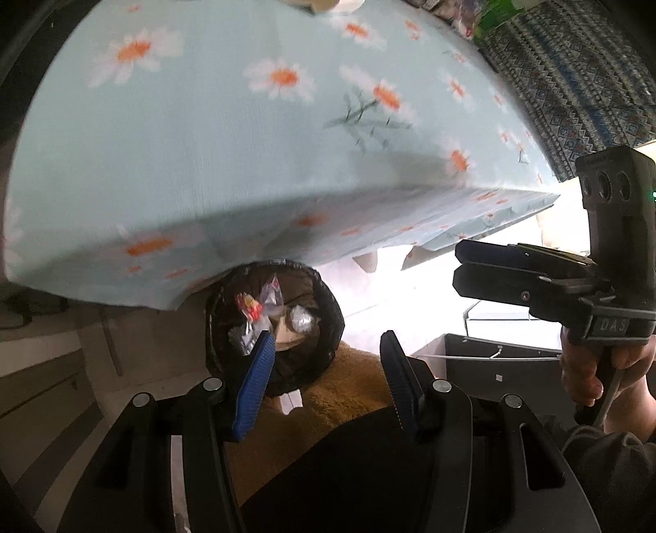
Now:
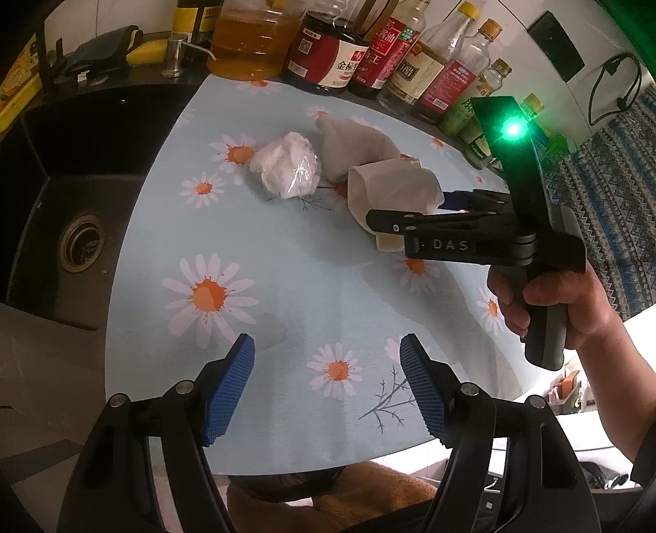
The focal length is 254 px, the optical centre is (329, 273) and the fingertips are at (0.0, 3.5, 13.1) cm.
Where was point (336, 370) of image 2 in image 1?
[282, 76]
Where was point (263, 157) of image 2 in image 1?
out of view
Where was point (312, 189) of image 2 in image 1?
out of view
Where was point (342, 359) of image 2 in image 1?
[287, 69]
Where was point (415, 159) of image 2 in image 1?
out of view
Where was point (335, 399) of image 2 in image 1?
[287, 102]
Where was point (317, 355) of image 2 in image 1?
[255, 68]
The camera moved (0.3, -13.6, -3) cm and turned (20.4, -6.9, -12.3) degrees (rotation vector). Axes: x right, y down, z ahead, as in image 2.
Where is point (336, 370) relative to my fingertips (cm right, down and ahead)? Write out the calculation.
In image 1: (282, 76)
Lens distortion: too large to triangulate
Depth by eye ≈ 17.2 cm
Right of the camera ≈ 0.5 cm
Down from the camera ≈ 6.9 cm
From the fingertips = (right, down, depth) − fingertips = (0.5, 6.9, 17.2) − (0.0, 3.5, 13.1) = (0.5, 3.4, 4.1) cm
Between the fingers? no
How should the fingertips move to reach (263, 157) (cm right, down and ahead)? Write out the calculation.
In image 1: out of view, so can't triangulate
Depth by eye ≈ 17.8 cm
Right of the camera ≈ -5.1 cm
Down from the camera ≈ -9.0 cm
From the fingertips = (right, down, depth) − fingertips = (-5.1, -9.0, 17.8) − (0.0, 3.5, 13.1) = (-5.1, -12.5, 4.7) cm
Between the fingers? no
